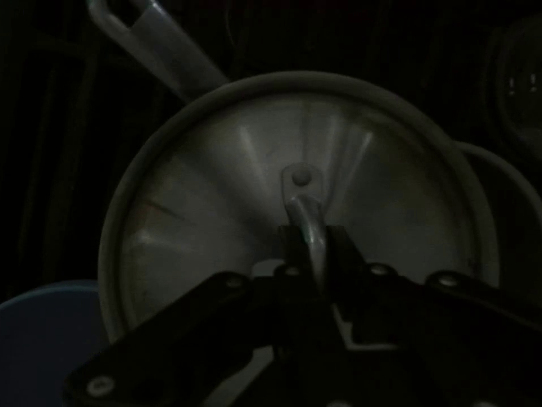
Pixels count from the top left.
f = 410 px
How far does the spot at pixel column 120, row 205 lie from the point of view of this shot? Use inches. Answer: 7.6 inches or so.
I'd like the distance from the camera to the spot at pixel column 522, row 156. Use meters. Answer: It's about 0.347 meters away.
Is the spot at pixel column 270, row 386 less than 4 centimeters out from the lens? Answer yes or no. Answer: no
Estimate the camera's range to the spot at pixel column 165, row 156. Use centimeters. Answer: Close to 19.7 centimeters.
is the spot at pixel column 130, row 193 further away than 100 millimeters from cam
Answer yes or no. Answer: yes
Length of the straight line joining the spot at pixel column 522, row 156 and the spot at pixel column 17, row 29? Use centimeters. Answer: 39.1 centimeters
